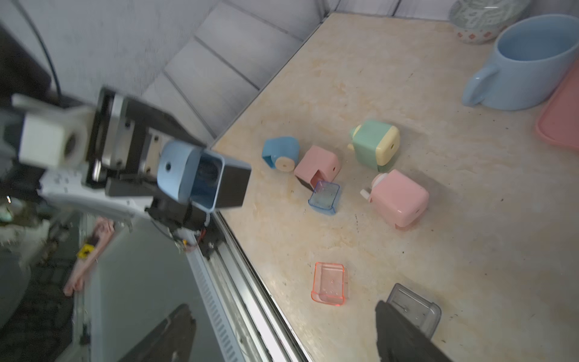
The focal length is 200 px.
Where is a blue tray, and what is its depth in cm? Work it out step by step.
Location: (324, 194)
Endpoints: (320, 212), (328, 182)
Span in pixels = √((328 − 320)² + (212 − 182)²) = 31 px
Actual span ≈ 6.6 cm
Depth = focal length × actual span ÷ span in pixels = 200 × 6.6 ÷ 31 = 42.6 cm
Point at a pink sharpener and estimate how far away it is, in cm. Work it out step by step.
Location: (317, 164)
Endpoints: (306, 186), (330, 151)
Span in pixels = √((330 − 306)² + (186 − 151)²) = 42 px
Actual span ≈ 8.3 cm
Depth = focal length × actual span ÷ span in pixels = 200 × 8.3 ÷ 42 = 39.5 cm
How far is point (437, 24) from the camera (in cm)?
48.7
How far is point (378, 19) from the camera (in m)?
0.584
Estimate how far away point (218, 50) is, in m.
0.632
